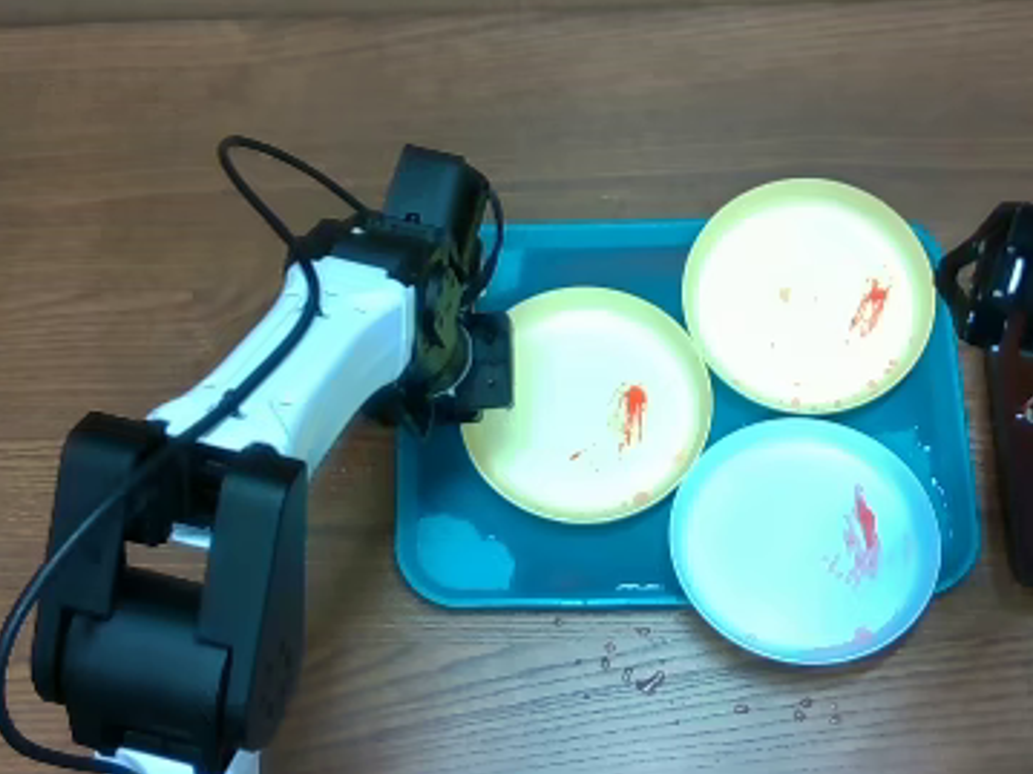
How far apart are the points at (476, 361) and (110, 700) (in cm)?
39.4
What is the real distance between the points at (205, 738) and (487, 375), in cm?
38.5
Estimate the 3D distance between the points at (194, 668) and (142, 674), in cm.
2.1
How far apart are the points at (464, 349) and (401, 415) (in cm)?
6.8
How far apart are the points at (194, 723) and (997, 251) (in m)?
0.406
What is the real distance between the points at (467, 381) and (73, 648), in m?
0.379
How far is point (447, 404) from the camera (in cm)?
85.6
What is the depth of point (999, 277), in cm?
60.3
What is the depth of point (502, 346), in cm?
86.0
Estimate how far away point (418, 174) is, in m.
0.760
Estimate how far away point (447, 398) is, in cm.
84.7
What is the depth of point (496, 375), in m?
0.856
